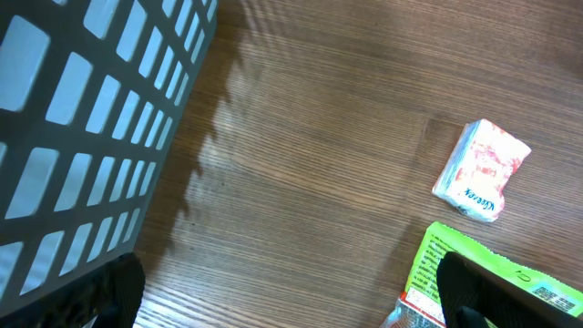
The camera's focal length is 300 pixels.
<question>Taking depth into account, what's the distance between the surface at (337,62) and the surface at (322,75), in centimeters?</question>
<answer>roughly 2.0 cm</answer>
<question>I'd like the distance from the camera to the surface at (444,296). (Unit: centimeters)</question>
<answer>roughly 9.2 cm</answer>
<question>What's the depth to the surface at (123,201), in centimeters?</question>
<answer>roughly 21.8 cm</answer>
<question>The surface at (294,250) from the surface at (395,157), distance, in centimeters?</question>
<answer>roughly 12.7 cm</answer>
